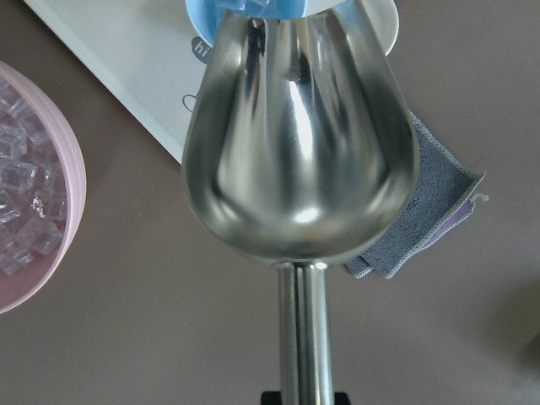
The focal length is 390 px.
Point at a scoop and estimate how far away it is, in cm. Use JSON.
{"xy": [300, 169], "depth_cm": 12.0}
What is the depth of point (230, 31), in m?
0.136
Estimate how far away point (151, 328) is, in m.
0.388
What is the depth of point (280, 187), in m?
0.120
